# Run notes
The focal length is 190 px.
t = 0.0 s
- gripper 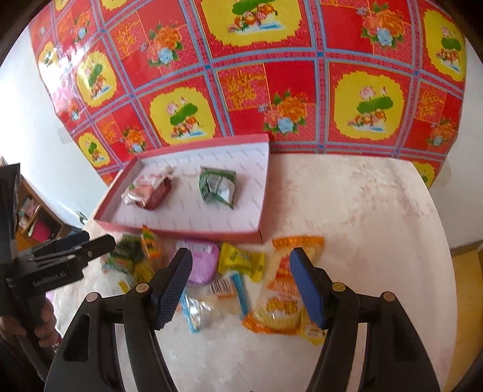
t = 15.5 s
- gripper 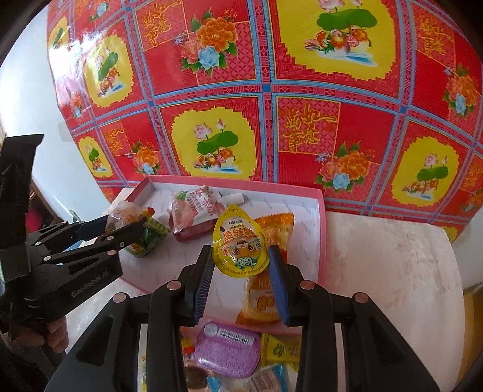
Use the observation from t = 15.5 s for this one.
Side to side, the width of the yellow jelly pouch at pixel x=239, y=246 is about 3.3 cm.
